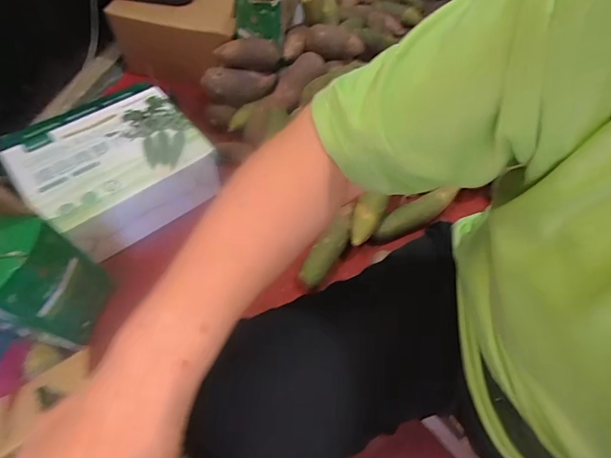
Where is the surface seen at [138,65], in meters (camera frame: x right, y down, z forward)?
(-0.540, -0.527, 1.155)

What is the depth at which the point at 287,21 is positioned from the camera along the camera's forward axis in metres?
0.93

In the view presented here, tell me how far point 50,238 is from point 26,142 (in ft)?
1.26

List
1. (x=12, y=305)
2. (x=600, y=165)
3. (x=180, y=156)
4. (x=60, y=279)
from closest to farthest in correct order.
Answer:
(x=600, y=165) → (x=12, y=305) → (x=60, y=279) → (x=180, y=156)

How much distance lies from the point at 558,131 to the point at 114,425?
24.8 centimetres

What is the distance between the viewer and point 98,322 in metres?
0.70

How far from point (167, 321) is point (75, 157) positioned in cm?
73.5

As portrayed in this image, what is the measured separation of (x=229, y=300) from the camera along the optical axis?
0.646 ft

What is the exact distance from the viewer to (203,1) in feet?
3.43

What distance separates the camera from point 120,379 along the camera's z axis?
0.17 meters

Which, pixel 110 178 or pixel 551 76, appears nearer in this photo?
pixel 551 76

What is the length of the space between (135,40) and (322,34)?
555 millimetres

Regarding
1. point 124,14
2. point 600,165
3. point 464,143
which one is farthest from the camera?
point 124,14

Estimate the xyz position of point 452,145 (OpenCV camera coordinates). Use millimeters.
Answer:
(83, -47, 202)

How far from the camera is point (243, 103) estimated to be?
93.7 cm

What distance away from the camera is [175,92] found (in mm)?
967

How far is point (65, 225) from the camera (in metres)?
0.66

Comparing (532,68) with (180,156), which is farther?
(180,156)

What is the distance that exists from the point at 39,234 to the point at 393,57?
54.6 centimetres

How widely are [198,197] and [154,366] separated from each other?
0.67 m

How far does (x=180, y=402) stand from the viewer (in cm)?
17.6

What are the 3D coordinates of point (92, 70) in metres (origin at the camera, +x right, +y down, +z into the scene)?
(-0.635, -0.472, 1.068)

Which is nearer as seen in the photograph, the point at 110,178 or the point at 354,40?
the point at 110,178
